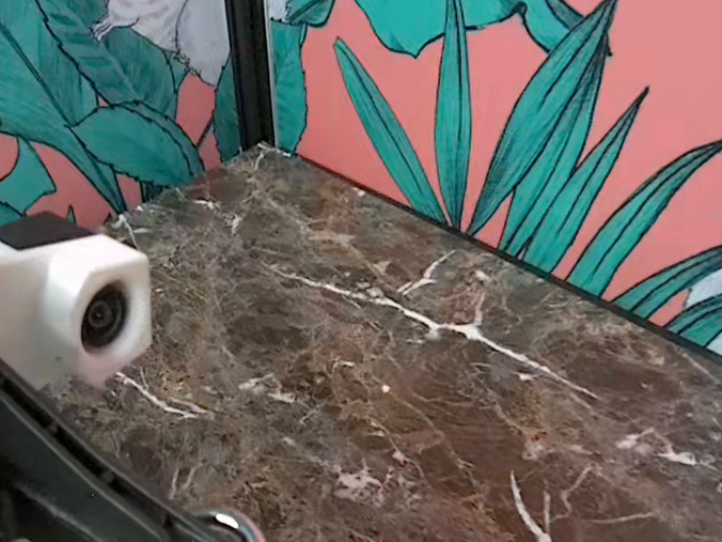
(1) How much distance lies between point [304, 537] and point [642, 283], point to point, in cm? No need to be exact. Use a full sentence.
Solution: Taking depth into account, point [304, 537] and point [642, 283] are 33 cm apart.
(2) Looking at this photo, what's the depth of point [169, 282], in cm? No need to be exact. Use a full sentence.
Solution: The distance between the lens and point [169, 282] is 62 cm.
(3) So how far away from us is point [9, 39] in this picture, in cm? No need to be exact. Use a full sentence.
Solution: The estimated depth of point [9, 39] from the camera is 63 cm.
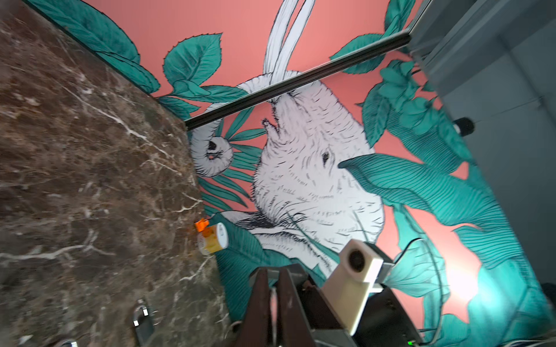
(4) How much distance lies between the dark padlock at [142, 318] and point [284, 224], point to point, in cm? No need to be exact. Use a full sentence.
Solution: Taking depth into account, the dark padlock at [142, 318] and point [284, 224] are 48 cm apart.
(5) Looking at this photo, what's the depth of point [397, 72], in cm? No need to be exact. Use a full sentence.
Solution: The distance between the lens and point [397, 72] is 77 cm.
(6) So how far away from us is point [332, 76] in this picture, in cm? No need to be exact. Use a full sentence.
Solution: The estimated depth of point [332, 76] from the camera is 80 cm.
